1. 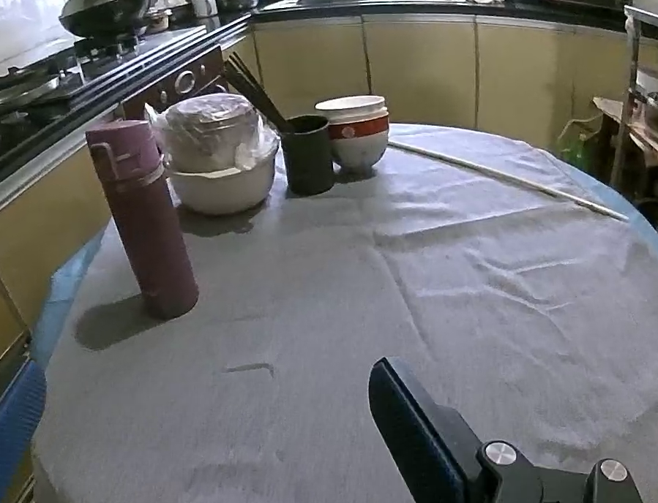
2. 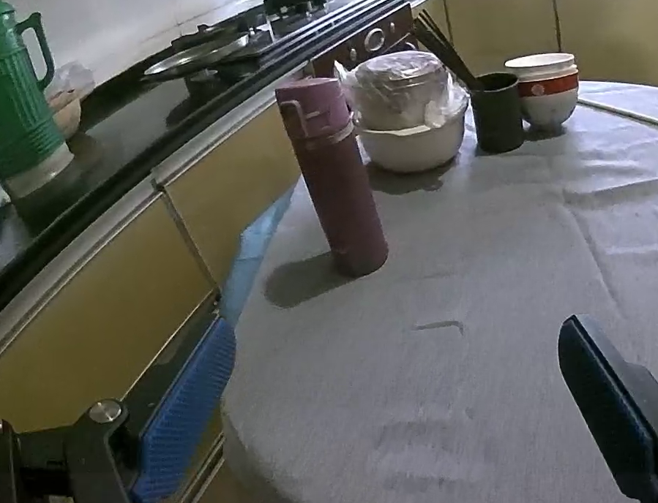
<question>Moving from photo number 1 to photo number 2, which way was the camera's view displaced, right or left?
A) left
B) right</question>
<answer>A</answer>
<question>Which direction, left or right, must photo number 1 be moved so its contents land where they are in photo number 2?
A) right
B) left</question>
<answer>A</answer>
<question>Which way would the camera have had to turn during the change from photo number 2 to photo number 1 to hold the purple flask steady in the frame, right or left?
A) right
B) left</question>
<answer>B</answer>
